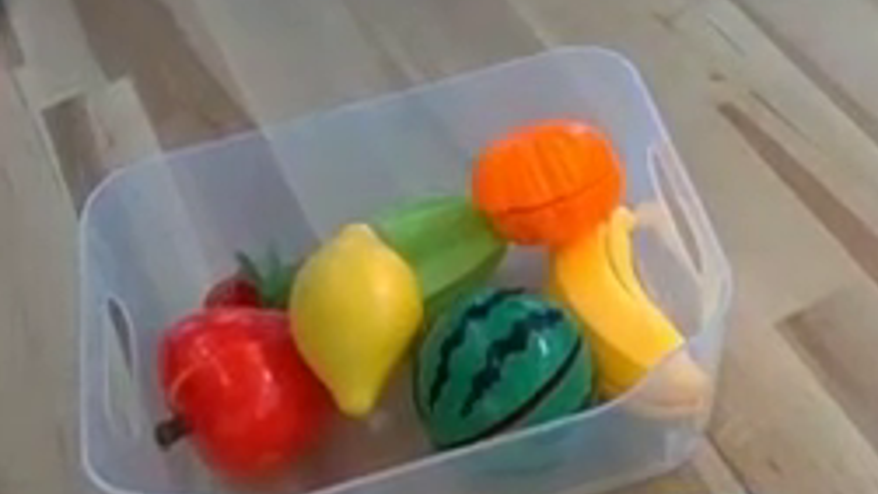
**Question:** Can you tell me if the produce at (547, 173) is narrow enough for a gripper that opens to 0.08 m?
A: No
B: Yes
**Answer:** B

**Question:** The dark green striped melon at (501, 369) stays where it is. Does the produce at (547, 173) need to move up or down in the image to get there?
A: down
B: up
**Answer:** A

